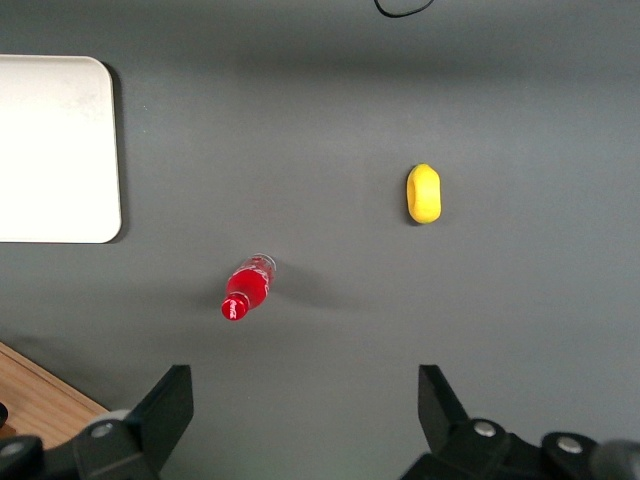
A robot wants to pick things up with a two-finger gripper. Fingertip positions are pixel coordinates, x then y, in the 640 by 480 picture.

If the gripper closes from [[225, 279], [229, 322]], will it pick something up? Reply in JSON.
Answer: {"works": true}

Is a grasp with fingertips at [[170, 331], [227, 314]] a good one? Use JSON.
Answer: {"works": false, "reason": "finger_hits_object"}

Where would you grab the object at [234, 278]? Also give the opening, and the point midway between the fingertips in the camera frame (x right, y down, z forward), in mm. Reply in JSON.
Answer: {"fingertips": [[209, 289], [272, 307]], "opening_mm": 75, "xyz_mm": [-96, 66, 443]}

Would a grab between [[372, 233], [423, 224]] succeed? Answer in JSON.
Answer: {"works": false, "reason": "finger_hits_object"}

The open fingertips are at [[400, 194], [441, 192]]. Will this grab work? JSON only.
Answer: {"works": true}

